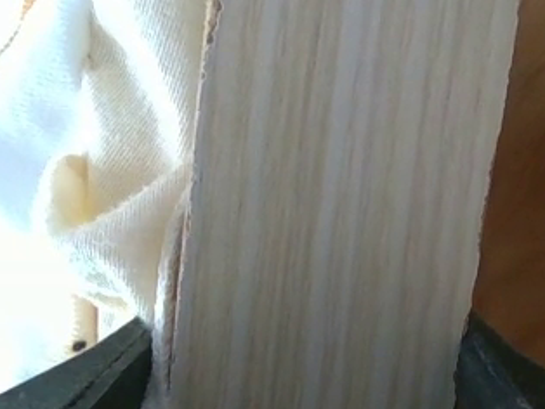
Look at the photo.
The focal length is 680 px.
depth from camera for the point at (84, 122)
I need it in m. 0.136m
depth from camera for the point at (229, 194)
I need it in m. 0.107m
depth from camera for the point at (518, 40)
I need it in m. 0.286m
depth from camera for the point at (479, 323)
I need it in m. 0.121m
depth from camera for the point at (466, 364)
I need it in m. 0.107m
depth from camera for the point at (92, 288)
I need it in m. 0.127m
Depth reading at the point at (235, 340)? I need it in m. 0.110m
